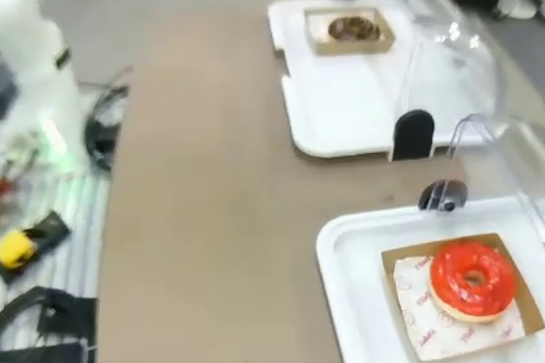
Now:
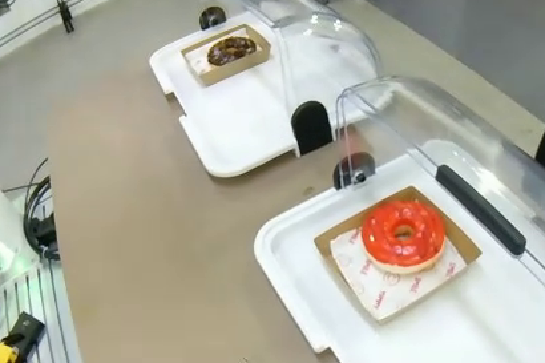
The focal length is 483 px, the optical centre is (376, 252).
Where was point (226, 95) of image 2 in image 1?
[336, 71]
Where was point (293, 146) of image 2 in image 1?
[387, 149]
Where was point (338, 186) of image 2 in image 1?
[422, 207]
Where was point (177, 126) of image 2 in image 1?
[277, 86]
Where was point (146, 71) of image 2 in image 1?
[262, 18]
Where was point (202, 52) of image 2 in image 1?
[325, 20]
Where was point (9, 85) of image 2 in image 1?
out of view
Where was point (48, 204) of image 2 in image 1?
[118, 112]
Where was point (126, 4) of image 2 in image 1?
out of view
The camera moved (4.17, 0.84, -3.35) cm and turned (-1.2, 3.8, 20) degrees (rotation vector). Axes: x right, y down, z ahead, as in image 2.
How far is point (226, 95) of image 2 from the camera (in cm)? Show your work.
Match in image 1: (336, 71)
Lens distortion: too large to triangulate
Estimated depth ≈ 76.0 cm
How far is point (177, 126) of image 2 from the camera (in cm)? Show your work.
Match in image 1: (277, 86)
Lens distortion: too large to triangulate
Estimated depth ≈ 72.8 cm
